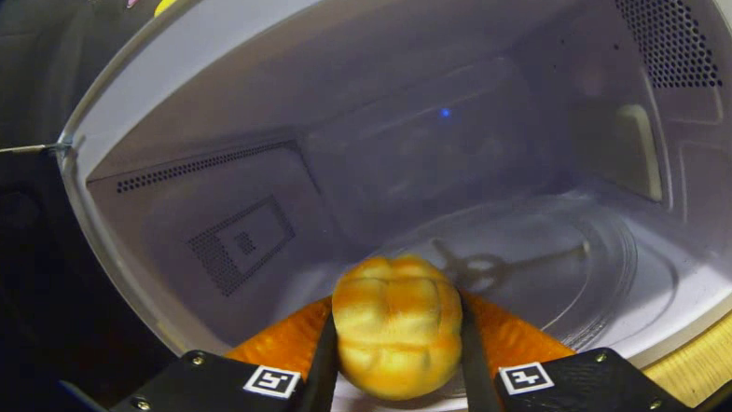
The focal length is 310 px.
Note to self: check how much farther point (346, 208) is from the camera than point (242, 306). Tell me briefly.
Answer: The extra depth of point (346, 208) over point (242, 306) is 0.165 m.
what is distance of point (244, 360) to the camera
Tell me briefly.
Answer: Point (244, 360) sits 0.082 m from the camera.
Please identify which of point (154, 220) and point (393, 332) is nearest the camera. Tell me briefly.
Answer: Looking at point (154, 220) and point (393, 332), what sits nearer the lens is point (393, 332).
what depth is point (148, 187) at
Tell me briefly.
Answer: The estimated depth of point (148, 187) from the camera is 0.136 m.
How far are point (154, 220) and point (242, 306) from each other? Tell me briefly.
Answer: Going straight from point (154, 220) to point (242, 306) covers 0.084 m.
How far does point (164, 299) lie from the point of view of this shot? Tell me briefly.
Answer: The estimated depth of point (164, 299) from the camera is 0.122 m.
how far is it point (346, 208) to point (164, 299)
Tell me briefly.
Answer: The real-world distance between point (346, 208) and point (164, 299) is approximately 0.243 m.
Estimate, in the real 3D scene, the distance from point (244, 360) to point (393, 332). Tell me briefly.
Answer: The Euclidean distance from point (244, 360) to point (393, 332) measures 0.054 m.
